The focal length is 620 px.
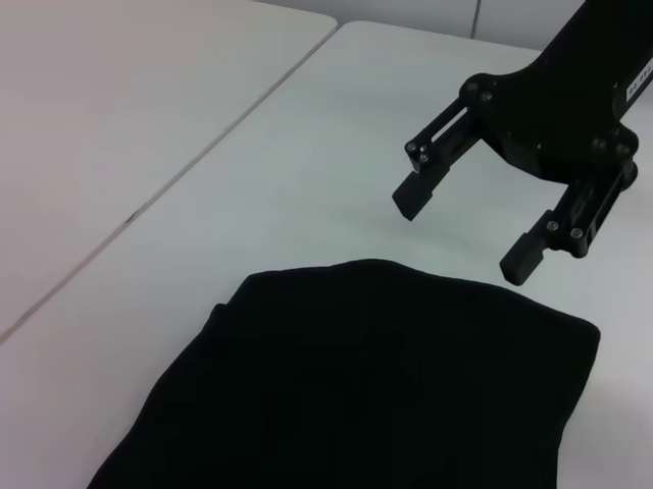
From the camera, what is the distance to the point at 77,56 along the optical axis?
0.674 meters

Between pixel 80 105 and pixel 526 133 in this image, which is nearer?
pixel 526 133

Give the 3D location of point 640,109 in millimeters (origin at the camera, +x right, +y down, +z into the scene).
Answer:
(321, -139, 629)

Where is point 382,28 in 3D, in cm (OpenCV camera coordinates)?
(7.7, -27.3, 77.4)

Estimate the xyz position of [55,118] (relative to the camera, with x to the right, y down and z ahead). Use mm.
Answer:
(-241, -118, 572)

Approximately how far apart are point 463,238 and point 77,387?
279mm

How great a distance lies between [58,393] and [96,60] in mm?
441

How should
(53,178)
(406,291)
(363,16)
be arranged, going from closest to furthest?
(406,291) → (53,178) → (363,16)

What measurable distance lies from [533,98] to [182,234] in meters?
0.272

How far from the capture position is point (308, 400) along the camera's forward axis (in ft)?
1.111

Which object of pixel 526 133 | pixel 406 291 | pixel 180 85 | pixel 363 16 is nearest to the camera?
pixel 526 133

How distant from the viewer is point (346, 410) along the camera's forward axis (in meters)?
0.335

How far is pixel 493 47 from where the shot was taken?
2.423ft

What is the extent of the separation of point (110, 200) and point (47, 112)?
16.1cm

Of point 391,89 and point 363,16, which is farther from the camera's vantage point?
point 363,16

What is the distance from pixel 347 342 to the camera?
0.367 meters

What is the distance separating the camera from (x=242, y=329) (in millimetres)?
375

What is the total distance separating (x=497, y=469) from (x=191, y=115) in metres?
0.417

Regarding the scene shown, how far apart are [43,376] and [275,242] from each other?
17.4 cm

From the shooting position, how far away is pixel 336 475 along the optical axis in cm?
30.8

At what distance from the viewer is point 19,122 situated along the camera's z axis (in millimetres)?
564

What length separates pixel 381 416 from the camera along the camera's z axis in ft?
1.091
